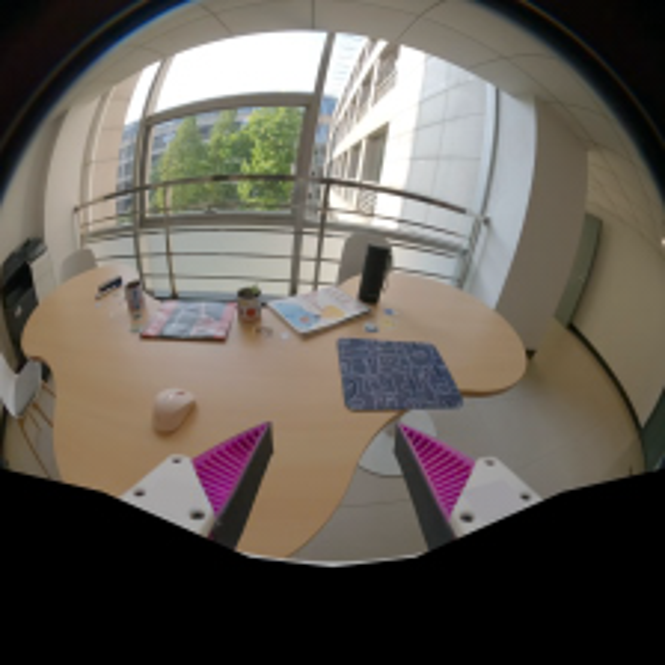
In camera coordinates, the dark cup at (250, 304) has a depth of 68.9 centimetres.
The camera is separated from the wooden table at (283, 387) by 54.8 centimetres.
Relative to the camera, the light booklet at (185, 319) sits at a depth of 68.6 centimetres.
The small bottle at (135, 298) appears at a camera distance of 67.1 centimetres.
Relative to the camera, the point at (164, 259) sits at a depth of 190.4 centimetres.
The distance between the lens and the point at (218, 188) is 163.6 centimetres.
